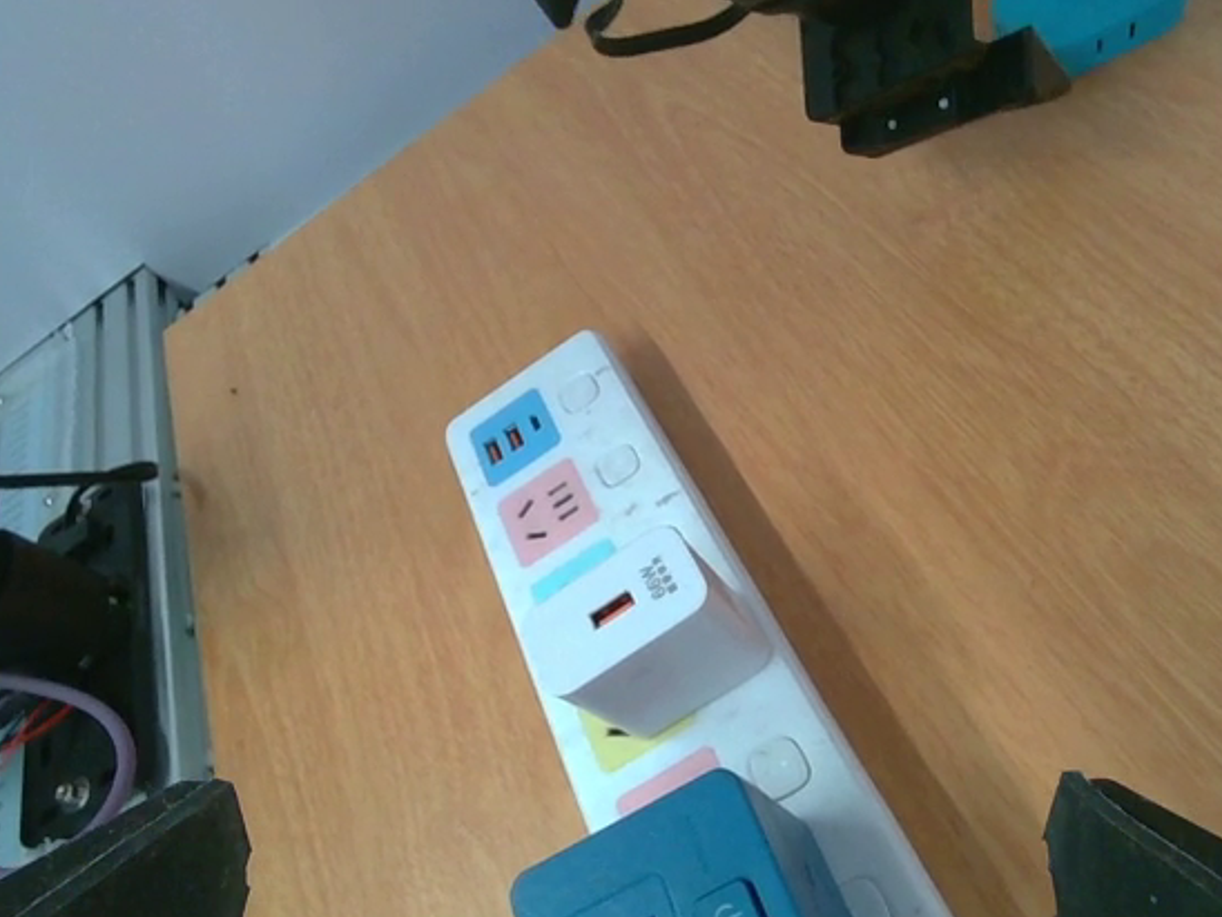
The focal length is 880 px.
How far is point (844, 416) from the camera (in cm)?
32.3
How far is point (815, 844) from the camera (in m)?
0.225
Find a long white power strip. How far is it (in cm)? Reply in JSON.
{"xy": [567, 467], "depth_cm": 32.7}
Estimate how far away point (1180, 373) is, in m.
0.277
